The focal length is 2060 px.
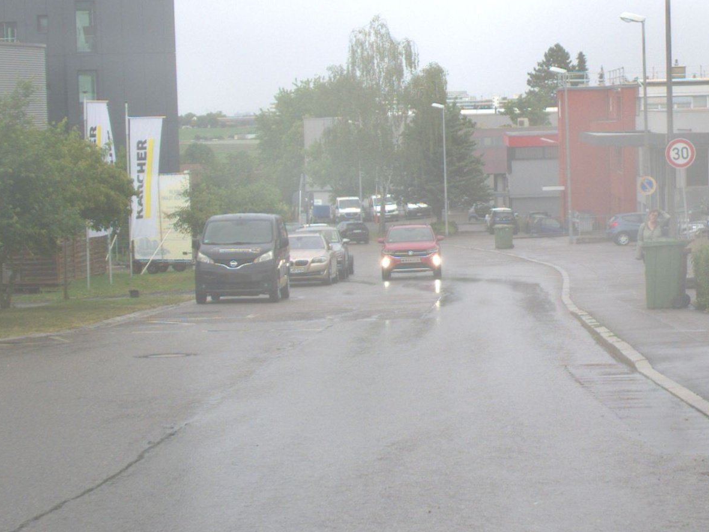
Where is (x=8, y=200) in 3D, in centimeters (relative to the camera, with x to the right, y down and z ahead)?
(-517, -97, 3087)

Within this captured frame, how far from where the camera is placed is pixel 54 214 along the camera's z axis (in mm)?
31407

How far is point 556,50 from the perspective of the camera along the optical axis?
4157 cm

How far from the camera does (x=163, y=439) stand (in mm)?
14748

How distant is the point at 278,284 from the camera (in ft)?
136

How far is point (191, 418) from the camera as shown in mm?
16131

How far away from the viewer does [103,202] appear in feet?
122

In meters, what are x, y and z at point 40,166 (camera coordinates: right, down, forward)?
(-4.68, -1.47, 30.80)

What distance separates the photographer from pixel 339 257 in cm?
5590

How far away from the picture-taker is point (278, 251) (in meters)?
41.6

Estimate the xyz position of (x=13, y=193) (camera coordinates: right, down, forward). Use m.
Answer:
(-5.09, -1.07, 30.82)

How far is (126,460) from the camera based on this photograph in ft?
43.9
